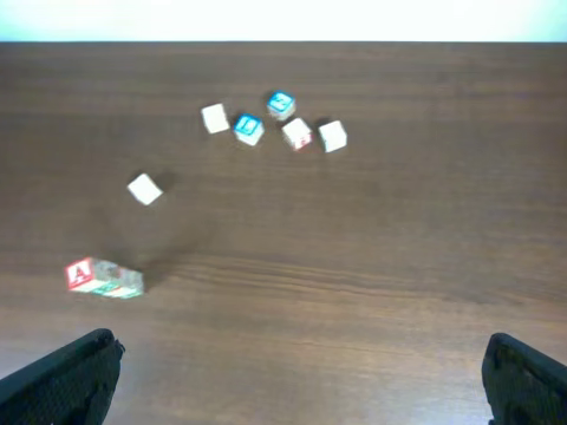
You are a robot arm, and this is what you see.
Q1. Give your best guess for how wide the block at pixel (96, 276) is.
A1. 4 cm.

